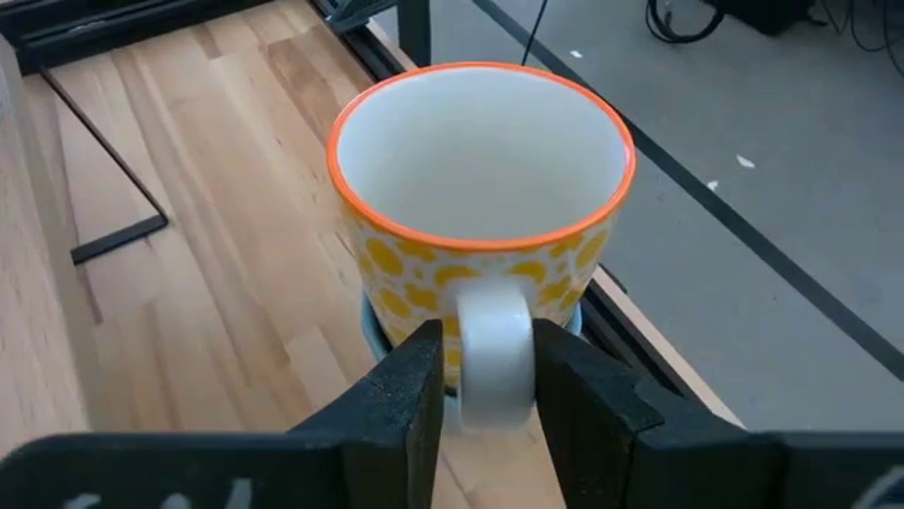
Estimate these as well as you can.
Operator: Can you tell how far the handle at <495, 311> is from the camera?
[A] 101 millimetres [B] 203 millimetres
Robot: A
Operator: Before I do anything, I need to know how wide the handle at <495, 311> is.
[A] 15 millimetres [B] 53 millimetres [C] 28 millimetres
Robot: A
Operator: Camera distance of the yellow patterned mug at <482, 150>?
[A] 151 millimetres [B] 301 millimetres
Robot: A
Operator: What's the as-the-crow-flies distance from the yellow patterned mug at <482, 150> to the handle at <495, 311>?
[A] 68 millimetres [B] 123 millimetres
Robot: A
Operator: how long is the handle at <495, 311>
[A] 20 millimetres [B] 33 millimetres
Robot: B
